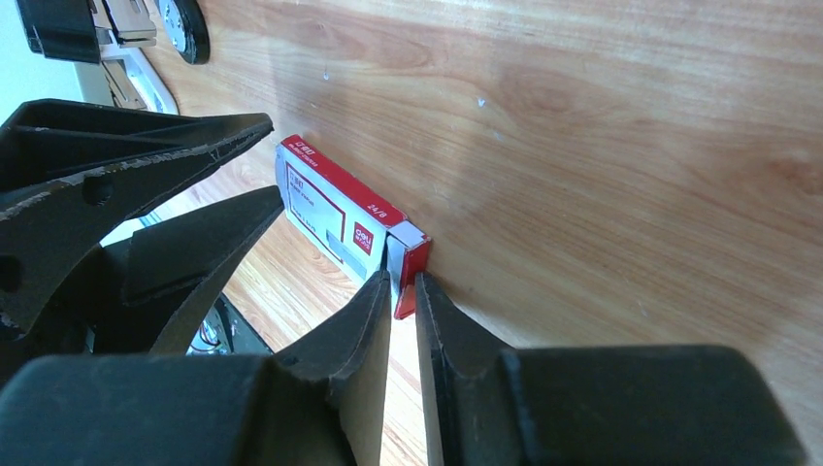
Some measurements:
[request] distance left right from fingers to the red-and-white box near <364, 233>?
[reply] left 1 cm
